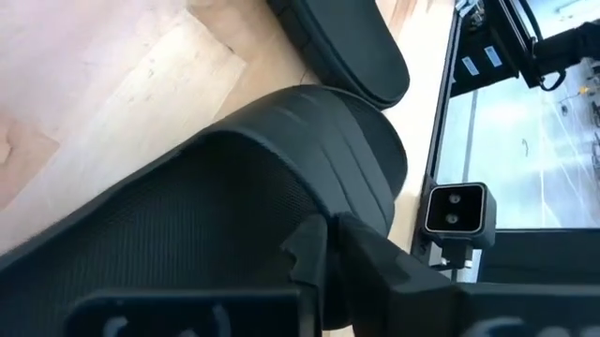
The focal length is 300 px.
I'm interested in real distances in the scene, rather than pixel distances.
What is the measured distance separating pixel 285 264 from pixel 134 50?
0.132 meters

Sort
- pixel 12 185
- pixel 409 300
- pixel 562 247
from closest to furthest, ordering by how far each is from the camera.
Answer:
pixel 409 300
pixel 12 185
pixel 562 247

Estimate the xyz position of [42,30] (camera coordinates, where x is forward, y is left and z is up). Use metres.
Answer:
(0.121, 0.105, 0.057)

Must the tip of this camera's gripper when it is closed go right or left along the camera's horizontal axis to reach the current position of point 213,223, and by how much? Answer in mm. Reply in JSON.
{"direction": "left", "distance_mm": 50}

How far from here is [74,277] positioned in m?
0.108

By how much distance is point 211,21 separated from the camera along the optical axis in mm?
170

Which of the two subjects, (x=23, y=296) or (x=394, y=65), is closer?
(x=23, y=296)

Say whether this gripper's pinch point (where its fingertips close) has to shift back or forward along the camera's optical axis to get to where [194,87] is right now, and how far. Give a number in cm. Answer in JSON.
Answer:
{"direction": "forward", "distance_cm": 4.7}

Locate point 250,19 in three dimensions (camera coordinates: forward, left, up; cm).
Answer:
(18.8, 3.2, 9.5)

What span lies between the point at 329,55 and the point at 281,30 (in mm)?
37

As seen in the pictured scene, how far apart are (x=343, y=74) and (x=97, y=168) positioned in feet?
0.496

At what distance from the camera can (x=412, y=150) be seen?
0.924ft

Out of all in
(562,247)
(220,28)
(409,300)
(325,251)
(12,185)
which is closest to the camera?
(409,300)

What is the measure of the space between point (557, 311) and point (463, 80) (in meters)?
0.674

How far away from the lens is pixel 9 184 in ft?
0.349

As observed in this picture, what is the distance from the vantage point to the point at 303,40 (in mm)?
202

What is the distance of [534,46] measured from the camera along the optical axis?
1.790ft

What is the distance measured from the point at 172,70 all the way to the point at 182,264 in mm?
94

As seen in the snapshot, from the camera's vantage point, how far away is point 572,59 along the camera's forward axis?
20.43 inches

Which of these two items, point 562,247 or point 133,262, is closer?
point 133,262

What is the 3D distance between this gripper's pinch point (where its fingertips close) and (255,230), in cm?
3.9

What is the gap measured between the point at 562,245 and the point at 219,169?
2.170 meters

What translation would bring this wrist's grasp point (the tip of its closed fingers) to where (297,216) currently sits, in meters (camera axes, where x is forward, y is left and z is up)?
(0.016, 0.012, 0.000)

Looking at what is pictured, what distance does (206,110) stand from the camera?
159 mm

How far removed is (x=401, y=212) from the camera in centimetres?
25.3

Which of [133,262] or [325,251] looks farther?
[133,262]

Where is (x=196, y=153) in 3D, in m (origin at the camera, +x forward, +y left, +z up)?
(0.136, 0.048, 0.008)
